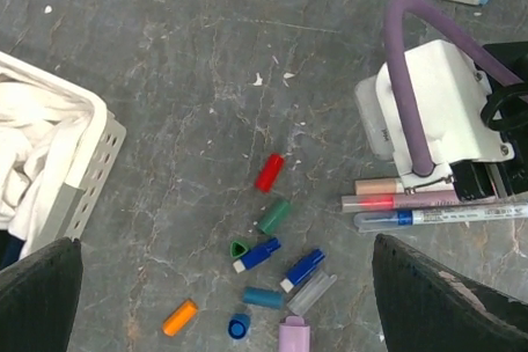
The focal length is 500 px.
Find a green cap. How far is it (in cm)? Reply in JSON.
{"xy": [269, 222], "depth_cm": 39.7}
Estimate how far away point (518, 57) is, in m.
0.265
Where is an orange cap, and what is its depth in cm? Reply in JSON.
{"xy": [177, 321], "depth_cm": 40.0}
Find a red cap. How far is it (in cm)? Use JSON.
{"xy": [272, 166], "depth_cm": 40.3}
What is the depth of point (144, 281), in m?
0.415
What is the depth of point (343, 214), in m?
0.400
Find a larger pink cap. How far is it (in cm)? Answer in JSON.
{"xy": [293, 330], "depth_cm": 37.9}
